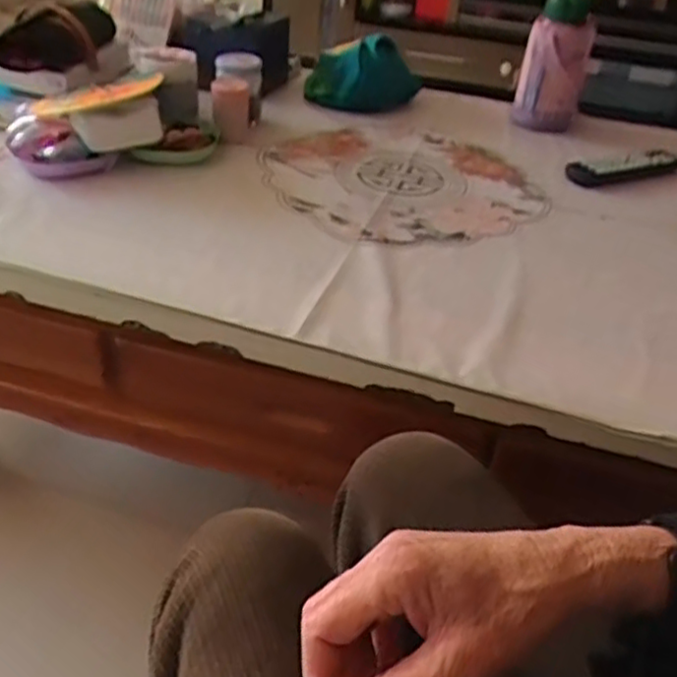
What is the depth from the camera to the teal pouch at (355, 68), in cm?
116.8
